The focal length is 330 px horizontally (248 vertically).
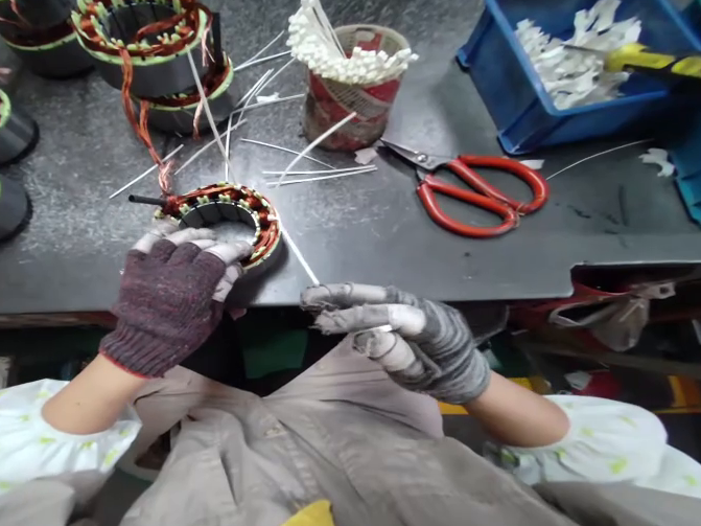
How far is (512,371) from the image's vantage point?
1147 mm

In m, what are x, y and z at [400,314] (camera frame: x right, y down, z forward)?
(0.027, 0.041, 0.208)

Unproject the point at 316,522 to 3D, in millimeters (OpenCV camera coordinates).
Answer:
(-15, 177, 152)

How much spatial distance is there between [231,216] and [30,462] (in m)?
0.319

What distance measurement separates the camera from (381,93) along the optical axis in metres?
0.338

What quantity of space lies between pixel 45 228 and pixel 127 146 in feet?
0.528

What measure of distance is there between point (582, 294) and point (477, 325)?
0.246 meters

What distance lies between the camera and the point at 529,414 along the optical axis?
0.273 m

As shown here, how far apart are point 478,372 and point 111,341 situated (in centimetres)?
27.2

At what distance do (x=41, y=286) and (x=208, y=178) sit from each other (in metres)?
0.242

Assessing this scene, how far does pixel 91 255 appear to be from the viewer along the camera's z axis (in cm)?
30.3

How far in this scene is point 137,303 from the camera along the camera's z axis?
20.6 cm

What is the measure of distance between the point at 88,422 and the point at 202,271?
18.1 cm

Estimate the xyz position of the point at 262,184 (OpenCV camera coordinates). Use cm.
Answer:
(-9.9, -11.4, 37.2)

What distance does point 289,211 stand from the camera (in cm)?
36.8

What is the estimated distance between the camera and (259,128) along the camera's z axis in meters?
0.400

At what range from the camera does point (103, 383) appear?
201mm

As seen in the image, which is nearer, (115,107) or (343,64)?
(343,64)

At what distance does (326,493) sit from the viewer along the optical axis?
0.199 meters
